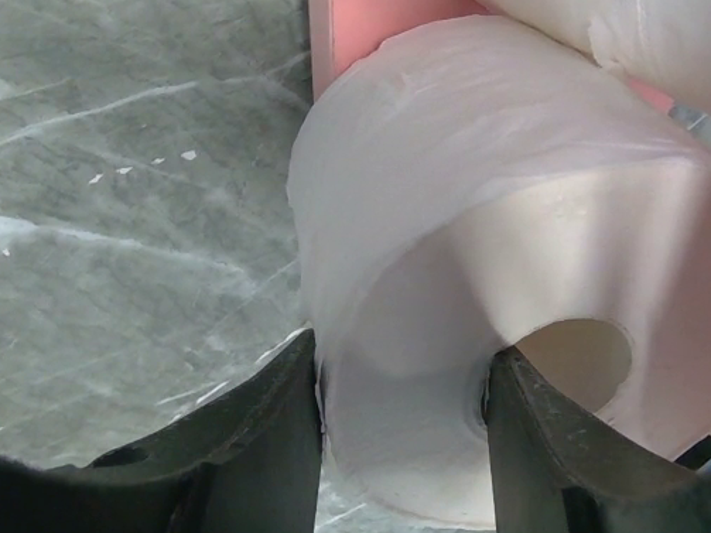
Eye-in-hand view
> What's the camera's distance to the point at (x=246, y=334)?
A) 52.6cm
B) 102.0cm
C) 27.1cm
C)
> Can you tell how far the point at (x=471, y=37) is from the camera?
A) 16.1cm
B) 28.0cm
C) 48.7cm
A)
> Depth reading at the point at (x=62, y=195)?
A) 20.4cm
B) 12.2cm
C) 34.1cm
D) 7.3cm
A)
